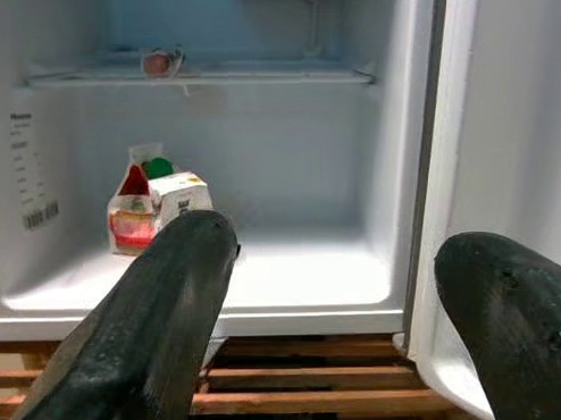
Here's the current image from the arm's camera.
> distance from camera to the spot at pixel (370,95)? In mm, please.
464 millimeters
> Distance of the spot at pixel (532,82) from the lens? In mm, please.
243 millimeters
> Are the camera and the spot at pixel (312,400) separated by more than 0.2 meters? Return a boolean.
true
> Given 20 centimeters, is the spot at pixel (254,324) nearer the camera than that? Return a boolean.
false
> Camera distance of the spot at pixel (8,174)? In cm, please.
43.6 centimeters
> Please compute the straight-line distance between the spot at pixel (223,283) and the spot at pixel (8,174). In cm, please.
41.8 centimeters
